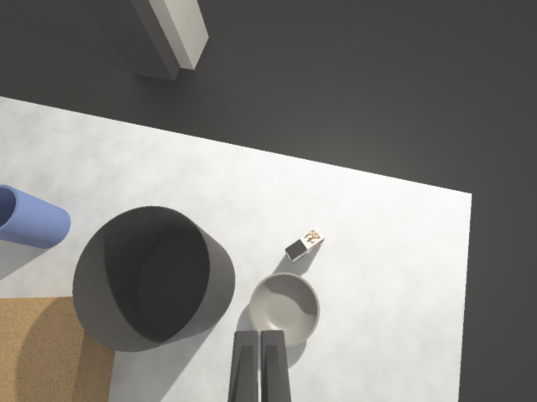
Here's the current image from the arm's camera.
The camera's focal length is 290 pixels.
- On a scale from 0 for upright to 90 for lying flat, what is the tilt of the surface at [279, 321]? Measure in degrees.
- 89°
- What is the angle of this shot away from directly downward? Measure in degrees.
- 20°
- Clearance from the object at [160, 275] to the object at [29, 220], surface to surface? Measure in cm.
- 14.4 centimetres
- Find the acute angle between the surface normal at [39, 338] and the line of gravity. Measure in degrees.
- 0°
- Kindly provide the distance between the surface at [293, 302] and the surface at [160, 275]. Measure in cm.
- 20.0 centimetres
